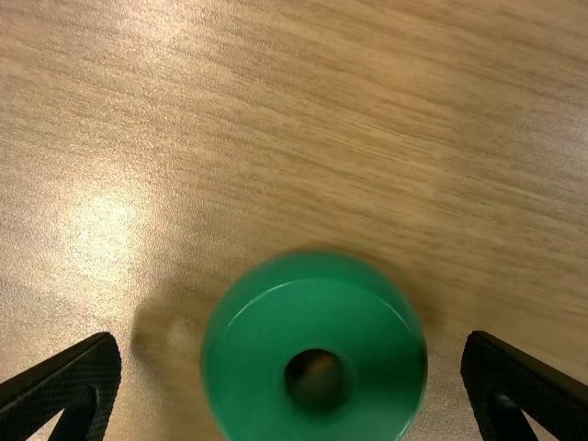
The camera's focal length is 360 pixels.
Looking through the camera, pixel (58, 243) is about 4 inches away.
In this photo, of pixel (25, 417) and pixel (573, 330), the one closer to the camera is pixel (25, 417).
Relative to the camera, pixel (508, 84) sits at a depth of 4 inches.
